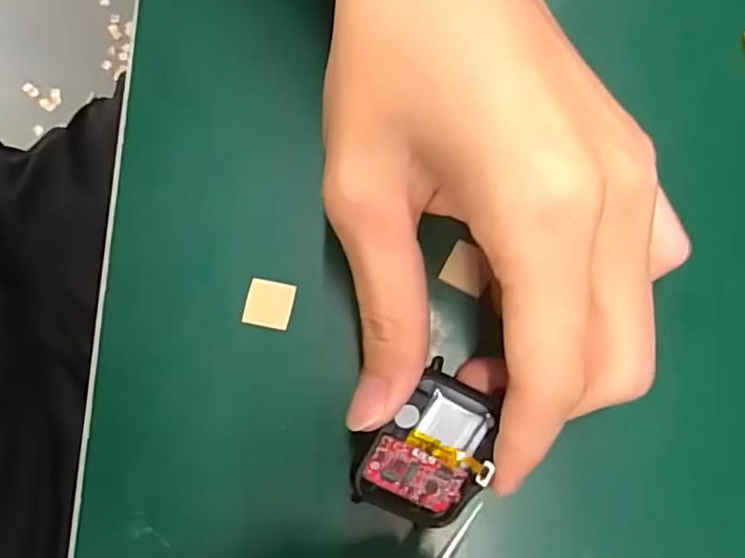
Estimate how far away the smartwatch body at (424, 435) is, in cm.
17.2
